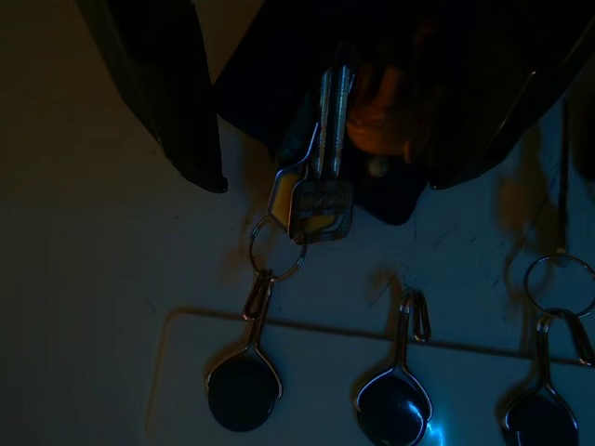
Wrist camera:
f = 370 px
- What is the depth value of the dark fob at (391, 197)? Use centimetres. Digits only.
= 11.6
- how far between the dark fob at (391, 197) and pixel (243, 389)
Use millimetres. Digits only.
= 75
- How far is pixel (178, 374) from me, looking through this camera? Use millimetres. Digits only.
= 118
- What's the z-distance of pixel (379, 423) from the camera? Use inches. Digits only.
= 4.3
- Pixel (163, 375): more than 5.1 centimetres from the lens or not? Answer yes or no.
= Yes
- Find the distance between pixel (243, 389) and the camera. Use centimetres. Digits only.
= 11.2
